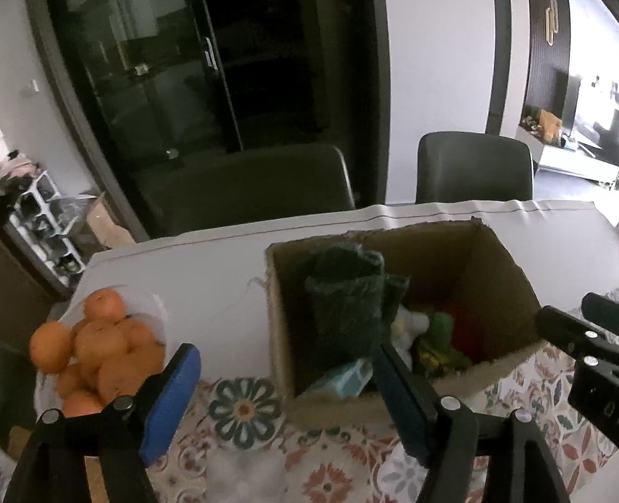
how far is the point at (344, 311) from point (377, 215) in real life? 30.5 centimeters
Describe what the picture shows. Robot grippers are in front of a dining table that holds an open cardboard box of assorted items and a bowl of round fruit, with dark chairs behind it.
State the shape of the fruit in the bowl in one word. Round
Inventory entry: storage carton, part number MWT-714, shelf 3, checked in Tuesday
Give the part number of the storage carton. MWT-714
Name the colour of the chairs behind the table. Black or dark grey
